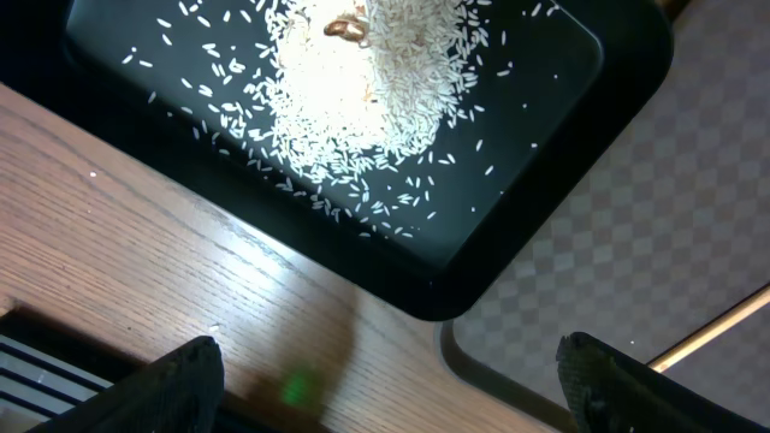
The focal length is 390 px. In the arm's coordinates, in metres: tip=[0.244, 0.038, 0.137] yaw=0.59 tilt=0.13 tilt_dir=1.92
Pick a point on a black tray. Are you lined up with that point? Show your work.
Black tray: at (590, 53)
Spot straight below the gripper: (379, 193)
Offset right in the image ≈ 0.112 m
Offset up in the image ≈ 0.079 m
Image right, in the arm's axes = (cos(yaw), sin(yaw)) = (cos(0.59), sin(0.59)) = (0.831, 0.556)
Image up, in the arm's axes = (-sin(yaw), cos(yaw)) = (-0.556, 0.831)
Move = offset right * image right + offset up * image up = 0.112 * (0.831, 0.556) + 0.079 * (-0.556, 0.831) = (0.049, 0.128) m
Goal = tip + move = (0.244, 0.038) + (0.049, 0.128) = (0.293, 0.166) m
Distance to move = sqrt(0.049^2 + 0.128^2) = 0.137 m
Lined up (within 0.02 m)? 0.137 >= 0.02, so no
